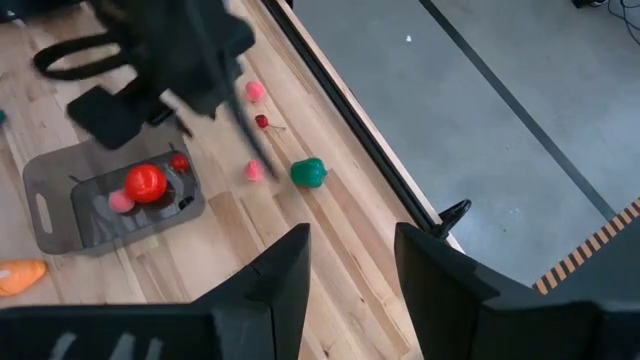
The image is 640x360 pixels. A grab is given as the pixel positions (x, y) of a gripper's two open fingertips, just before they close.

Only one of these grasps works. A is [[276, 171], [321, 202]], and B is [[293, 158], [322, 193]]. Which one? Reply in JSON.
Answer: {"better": "B", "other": "slips"}

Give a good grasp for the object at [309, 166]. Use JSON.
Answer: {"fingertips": [[295, 157], [323, 191]]}

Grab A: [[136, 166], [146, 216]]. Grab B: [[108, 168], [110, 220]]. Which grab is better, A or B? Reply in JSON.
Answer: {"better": "A", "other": "slips"}

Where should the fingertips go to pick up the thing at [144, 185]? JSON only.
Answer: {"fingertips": [[113, 188], [174, 187]]}

